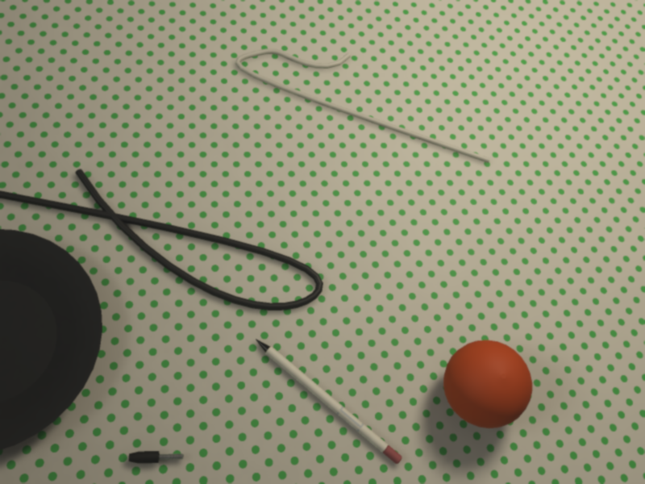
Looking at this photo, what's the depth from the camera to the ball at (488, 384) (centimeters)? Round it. Depth: 47 centimetres.
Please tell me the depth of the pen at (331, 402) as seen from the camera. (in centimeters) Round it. Maybe 51 centimetres.
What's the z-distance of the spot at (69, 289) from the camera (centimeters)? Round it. Somewhere near 51 centimetres.
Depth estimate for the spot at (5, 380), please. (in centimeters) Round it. 49 centimetres, roughly.
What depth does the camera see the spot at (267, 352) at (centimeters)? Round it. Somewhere near 52 centimetres.
